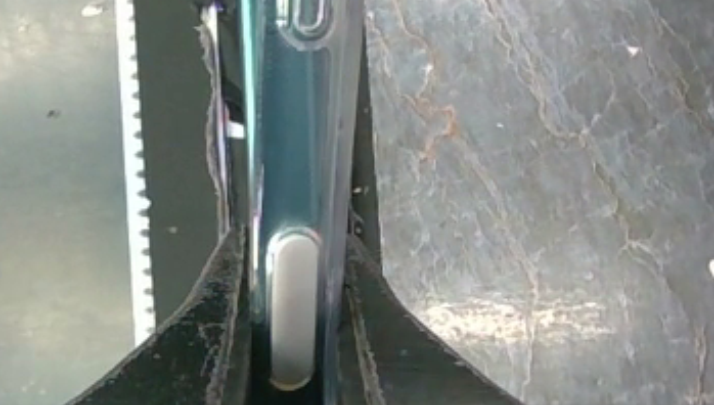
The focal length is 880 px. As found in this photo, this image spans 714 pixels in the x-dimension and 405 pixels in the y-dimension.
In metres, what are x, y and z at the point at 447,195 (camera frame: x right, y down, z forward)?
(0.042, -0.004, 0.423)

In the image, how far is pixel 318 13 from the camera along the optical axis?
87mm

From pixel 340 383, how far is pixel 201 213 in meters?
0.379

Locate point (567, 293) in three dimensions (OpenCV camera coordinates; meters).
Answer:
(0.093, 0.040, 0.404)

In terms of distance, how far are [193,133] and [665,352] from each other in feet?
0.843

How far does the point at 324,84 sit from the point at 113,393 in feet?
0.120

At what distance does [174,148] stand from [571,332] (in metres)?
0.227

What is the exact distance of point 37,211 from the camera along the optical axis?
0.518 meters

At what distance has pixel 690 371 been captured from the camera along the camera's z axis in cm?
38.5

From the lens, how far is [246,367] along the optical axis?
9.4 centimetres

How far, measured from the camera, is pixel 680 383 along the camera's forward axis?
1.272 feet

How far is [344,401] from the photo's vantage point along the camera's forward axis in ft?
0.313

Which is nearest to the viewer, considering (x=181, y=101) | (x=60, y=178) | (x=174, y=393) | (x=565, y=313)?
(x=174, y=393)

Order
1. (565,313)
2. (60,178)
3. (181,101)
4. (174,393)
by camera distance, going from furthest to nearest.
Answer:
(60,178), (181,101), (565,313), (174,393)

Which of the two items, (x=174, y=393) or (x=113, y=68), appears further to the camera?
(x=113, y=68)

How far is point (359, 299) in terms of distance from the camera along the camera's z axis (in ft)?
0.368

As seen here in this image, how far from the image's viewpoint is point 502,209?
0.413 metres

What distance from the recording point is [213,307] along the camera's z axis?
4.26 inches

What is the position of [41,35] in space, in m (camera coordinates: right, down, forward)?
(-0.189, -0.100, 0.512)

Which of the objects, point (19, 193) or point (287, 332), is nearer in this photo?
point (287, 332)

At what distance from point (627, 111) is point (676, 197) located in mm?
42

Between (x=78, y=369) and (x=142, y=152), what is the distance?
134 mm

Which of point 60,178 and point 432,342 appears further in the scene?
point 60,178
